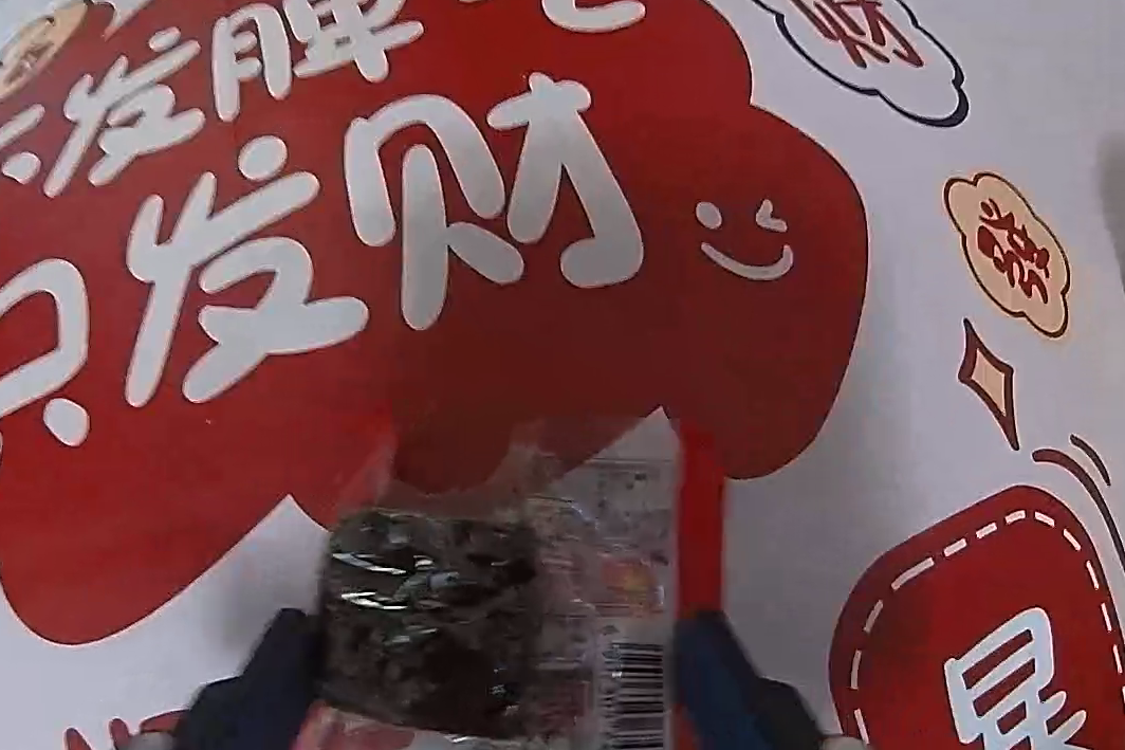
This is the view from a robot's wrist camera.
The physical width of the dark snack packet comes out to 1.6 in.
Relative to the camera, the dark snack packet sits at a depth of 4.4 in.
